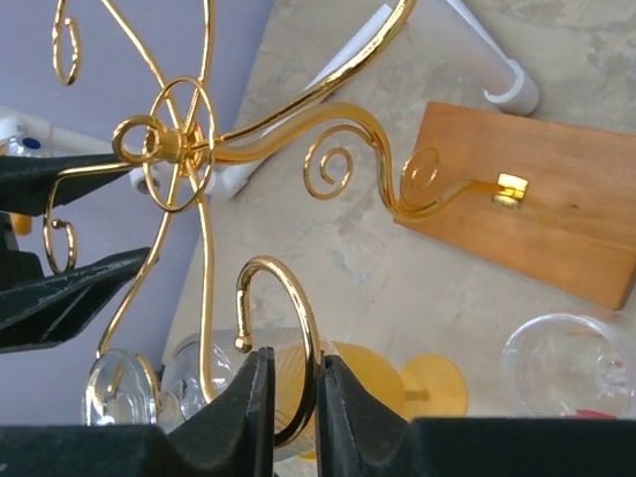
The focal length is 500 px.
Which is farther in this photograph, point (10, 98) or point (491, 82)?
point (10, 98)

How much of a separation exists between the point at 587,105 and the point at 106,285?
1.274 ft

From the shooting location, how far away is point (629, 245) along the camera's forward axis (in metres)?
0.353

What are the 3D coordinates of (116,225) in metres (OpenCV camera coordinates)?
(-0.287, -0.019, 0.705)

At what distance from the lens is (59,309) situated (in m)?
0.265

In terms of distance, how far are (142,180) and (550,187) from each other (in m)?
0.436

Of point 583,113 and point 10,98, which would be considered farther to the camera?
point 10,98

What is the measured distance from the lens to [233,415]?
0.087m

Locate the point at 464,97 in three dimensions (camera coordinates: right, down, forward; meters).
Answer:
(0.142, -0.137, 0.493)

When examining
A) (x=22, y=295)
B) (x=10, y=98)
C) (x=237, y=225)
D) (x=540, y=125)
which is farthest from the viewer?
(x=237, y=225)

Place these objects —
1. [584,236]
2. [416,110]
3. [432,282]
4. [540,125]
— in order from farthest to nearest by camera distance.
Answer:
[416,110] > [432,282] > [540,125] > [584,236]

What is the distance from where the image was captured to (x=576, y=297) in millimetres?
390

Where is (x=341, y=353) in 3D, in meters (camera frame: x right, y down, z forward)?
(0.016, 0.077, 0.336)

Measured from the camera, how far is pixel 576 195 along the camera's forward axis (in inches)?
14.94

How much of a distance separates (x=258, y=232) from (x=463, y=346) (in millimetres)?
323

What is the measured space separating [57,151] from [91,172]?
325 mm

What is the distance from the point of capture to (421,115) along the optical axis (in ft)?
1.722

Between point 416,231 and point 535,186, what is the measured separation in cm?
12.8

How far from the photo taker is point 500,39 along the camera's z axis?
0.479 m

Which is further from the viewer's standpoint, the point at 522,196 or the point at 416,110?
the point at 416,110

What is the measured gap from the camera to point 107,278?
264 millimetres

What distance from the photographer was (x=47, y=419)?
71.3 cm

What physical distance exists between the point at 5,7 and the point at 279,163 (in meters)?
0.359
